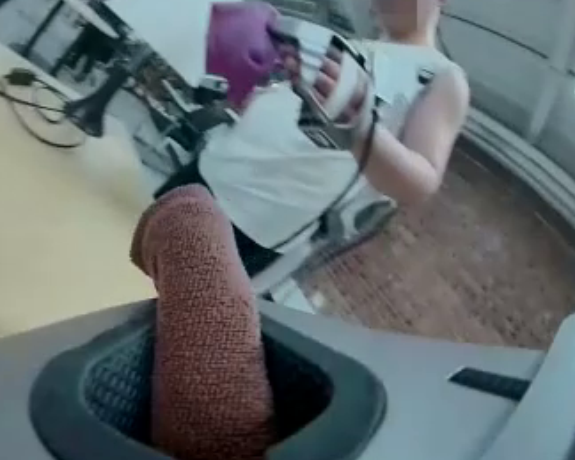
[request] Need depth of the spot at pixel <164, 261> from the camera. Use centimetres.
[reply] 8.9 cm
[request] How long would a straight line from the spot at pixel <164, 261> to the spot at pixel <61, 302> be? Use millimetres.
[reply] 169 mm
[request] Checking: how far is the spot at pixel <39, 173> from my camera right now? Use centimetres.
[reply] 21.4 cm
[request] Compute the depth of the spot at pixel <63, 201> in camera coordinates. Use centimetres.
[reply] 23.2 cm
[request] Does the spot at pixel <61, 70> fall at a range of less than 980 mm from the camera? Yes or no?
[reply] no
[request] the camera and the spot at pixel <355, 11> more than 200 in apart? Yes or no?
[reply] no
